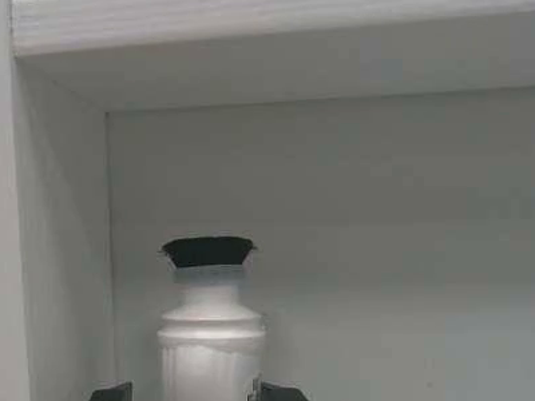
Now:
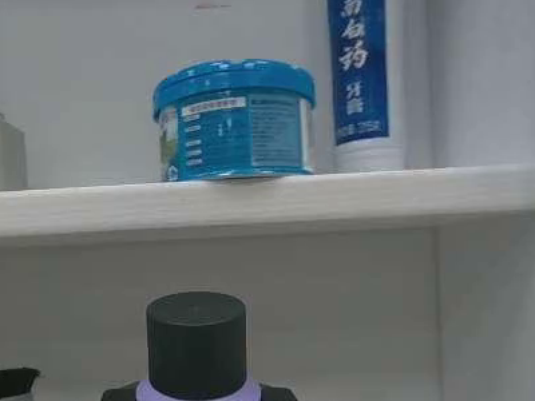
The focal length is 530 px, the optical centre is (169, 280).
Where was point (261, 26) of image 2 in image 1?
out of view
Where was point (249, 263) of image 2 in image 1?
[490, 129]
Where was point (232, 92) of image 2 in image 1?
out of view
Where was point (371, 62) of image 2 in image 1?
out of view
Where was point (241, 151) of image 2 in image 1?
out of view
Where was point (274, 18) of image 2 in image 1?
out of view
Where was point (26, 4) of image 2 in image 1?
out of view
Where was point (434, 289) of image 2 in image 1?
out of view
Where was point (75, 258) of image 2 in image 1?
[255, 122]
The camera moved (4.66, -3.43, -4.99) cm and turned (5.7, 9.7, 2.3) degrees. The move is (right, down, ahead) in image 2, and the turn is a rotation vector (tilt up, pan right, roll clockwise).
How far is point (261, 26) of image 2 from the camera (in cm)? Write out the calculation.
Same point in image 1: out of view, so can't triangulate
Estimated depth ≈ 27.9 cm
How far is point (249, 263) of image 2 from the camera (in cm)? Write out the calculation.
Same point in image 1: (490, 129)
Lens distortion: small
Without the rotation = (490, 129) rotated by (-5.7, -9.7, -2.3) degrees = (368, 185)
Disparity in x = 368 - 249 = 119 px
Pixels from centre = 368 - 169 = 199 px
Depth = (focal length × move right - pixels from centre × move ahead) / disparity = (530 × 4.66 - 199 × (-4.99)) / 119 = (2469.8 - (-993.01)) / 119 = 3462.81 / 119 = 29.1 cm
